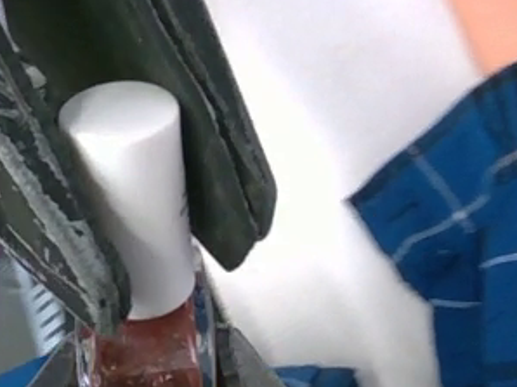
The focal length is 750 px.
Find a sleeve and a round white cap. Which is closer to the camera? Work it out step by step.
Sleeve: at (509, 217), depth ≈ 31.4 cm
Round white cap: at (120, 115), depth ≈ 9.3 cm
Compare the depths: 9.3 < 31.4
Closer: round white cap
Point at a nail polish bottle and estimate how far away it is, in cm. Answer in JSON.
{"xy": [146, 365], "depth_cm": 10.6}
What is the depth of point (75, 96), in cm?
9.7
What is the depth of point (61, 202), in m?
0.091
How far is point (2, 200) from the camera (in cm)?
10.1
